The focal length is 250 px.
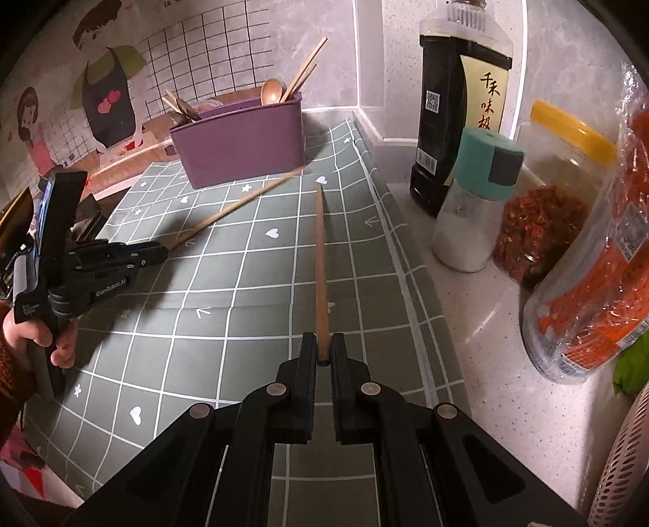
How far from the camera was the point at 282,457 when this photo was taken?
0.386 ft

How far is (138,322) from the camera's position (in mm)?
184

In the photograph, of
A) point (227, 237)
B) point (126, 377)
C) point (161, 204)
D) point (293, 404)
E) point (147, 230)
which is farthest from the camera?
point (161, 204)

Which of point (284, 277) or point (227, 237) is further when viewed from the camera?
point (227, 237)

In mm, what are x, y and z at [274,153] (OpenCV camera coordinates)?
(-67, -167, 305)

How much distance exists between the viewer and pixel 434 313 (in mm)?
162

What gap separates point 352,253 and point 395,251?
0.124ft

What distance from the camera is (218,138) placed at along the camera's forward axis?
273 mm

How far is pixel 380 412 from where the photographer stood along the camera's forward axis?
0.065 m

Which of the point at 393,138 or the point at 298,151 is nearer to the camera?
the point at 393,138

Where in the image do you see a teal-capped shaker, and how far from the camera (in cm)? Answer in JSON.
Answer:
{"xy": [474, 194], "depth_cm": 15.0}

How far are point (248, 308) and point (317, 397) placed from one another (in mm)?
88

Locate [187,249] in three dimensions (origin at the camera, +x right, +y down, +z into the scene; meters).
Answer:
(-0.149, -0.030, 0.244)

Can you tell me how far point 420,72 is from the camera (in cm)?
19.4

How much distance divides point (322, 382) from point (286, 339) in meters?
0.040

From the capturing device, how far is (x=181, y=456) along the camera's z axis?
1.74 inches

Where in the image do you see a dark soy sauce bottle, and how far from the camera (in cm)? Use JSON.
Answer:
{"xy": [458, 101], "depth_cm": 14.9}

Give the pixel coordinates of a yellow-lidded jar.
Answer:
(555, 190)

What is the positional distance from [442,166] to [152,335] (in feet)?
1.010

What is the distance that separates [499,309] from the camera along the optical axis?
172 mm
